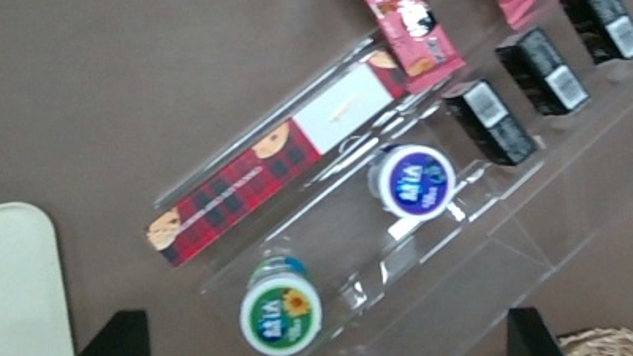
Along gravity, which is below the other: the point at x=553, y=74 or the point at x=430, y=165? point at x=553, y=74
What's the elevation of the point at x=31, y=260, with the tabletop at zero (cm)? 0.0
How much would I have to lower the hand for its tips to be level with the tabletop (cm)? 44.9
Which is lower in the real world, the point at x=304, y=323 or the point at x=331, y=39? point at x=331, y=39
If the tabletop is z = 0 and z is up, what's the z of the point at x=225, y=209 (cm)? 11.2
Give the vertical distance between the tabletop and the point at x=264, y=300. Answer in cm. 17.2
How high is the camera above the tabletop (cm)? 60.6
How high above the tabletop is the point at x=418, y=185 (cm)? 17.3
